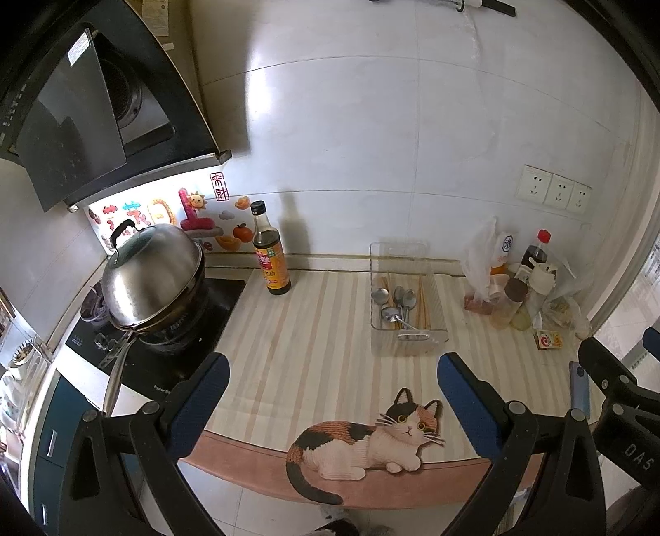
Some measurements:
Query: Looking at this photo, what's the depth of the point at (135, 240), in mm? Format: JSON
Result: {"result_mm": 413}
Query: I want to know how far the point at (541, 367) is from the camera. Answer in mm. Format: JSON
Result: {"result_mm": 396}
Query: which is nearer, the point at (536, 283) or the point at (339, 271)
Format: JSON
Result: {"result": "point at (536, 283)"}
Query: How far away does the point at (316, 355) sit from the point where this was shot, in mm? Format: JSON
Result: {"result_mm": 488}
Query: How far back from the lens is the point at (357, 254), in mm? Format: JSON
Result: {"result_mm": 629}
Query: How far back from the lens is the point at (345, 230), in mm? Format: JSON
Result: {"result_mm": 585}
